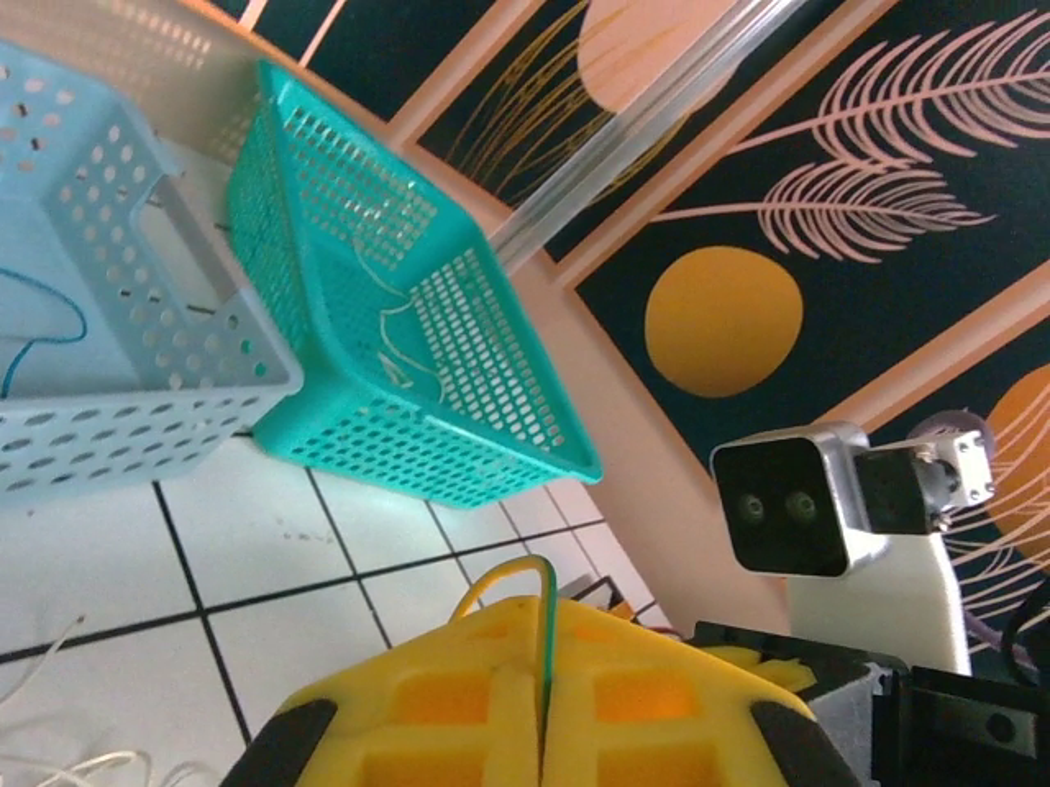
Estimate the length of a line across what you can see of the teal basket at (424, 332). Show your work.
Real size ≈ 31.4 cm
Edges: (257, 114), (456, 506)
Apparent size = sqrt((456 - 257)^2 + (506 - 114)^2) = 440 px
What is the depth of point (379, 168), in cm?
59.4
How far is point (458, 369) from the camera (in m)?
0.587
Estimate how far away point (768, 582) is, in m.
0.699
